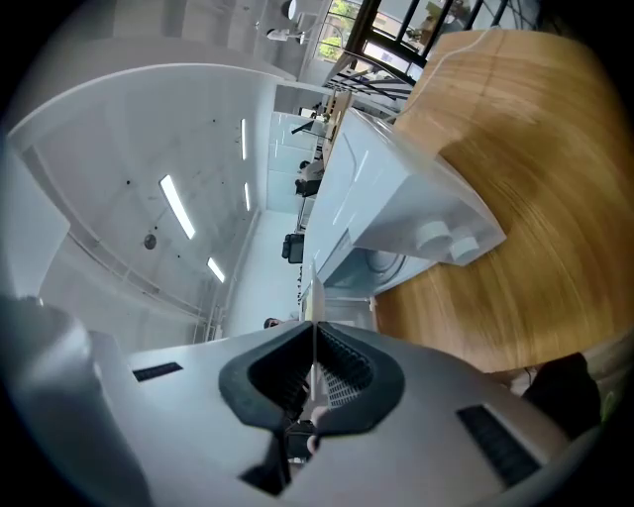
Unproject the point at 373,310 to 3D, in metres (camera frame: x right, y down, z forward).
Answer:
(0.195, 0.206, 0.480)

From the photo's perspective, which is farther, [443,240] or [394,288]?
[394,288]

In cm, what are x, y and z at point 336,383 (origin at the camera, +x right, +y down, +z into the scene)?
(1.2, 8.7, 7.9)

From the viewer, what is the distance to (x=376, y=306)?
18.72 inches

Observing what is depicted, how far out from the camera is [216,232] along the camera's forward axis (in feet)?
13.623

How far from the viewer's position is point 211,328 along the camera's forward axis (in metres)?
3.461

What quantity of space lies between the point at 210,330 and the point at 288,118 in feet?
21.648

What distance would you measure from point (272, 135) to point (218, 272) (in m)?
4.425

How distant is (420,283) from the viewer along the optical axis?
0.325m

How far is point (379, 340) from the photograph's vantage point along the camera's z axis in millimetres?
74

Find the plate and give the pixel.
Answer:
[316, 297]

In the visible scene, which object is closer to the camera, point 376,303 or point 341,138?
point 341,138

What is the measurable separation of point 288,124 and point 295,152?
3.095 feet

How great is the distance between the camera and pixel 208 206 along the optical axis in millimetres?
3472

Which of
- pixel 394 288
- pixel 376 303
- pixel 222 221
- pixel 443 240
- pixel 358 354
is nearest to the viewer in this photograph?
pixel 358 354

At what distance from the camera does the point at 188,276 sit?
10.283 feet

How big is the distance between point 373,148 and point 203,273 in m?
5.095

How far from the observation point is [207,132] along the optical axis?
243.5 cm
